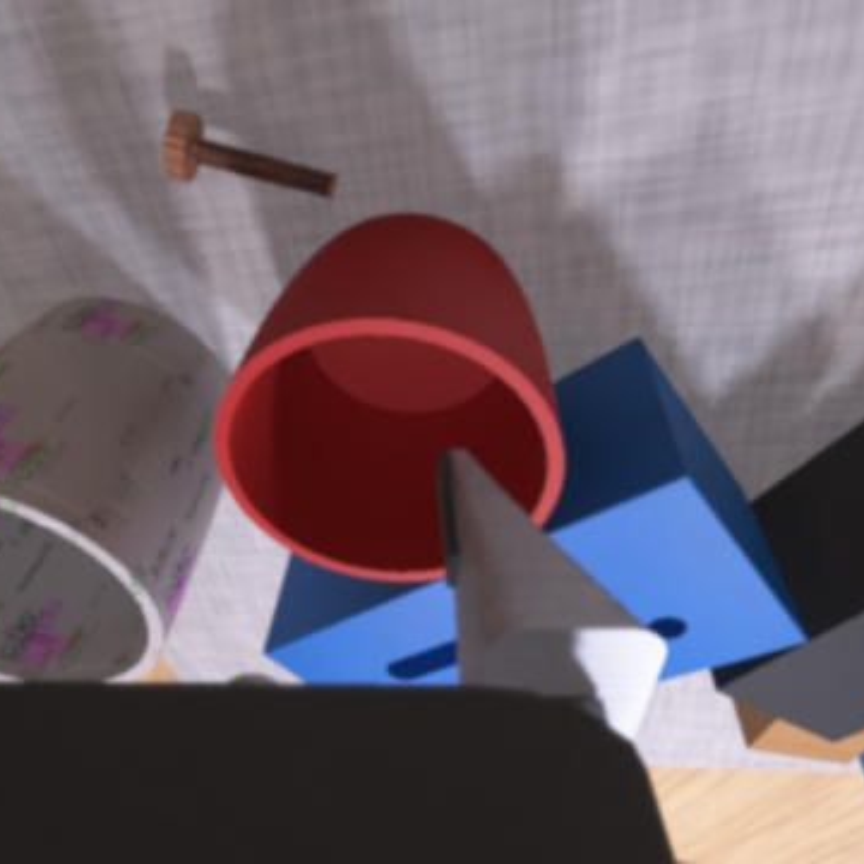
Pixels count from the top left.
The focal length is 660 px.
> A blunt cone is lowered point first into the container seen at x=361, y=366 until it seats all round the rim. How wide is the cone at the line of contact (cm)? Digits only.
6.4
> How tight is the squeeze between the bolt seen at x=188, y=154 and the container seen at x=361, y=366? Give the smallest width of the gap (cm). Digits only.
0.8
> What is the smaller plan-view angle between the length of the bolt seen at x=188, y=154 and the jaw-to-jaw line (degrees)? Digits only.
13
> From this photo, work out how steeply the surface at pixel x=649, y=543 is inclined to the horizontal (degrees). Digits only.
0
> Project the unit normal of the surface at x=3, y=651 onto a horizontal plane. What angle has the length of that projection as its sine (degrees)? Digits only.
90
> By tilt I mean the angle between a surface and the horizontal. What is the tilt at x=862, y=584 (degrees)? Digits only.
90
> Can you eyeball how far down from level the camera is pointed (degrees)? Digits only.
50
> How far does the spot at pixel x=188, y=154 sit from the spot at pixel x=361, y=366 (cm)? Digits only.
6.8
